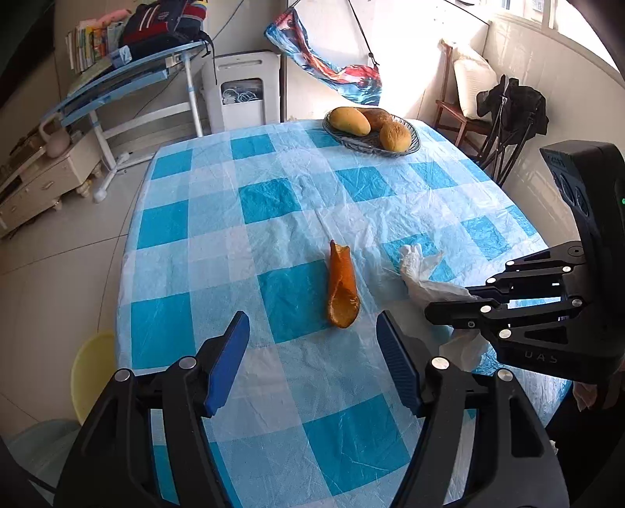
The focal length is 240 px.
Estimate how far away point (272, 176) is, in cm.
25.5
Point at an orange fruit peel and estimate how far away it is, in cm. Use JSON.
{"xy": [343, 290], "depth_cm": 16.0}
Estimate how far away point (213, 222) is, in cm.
21.1
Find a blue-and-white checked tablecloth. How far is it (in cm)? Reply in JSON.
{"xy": [274, 203], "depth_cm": 23.0}
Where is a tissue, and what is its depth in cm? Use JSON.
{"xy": [426, 281], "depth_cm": 16.0}
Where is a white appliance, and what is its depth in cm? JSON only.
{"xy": [242, 94], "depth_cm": 93.0}
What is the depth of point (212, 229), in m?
0.206
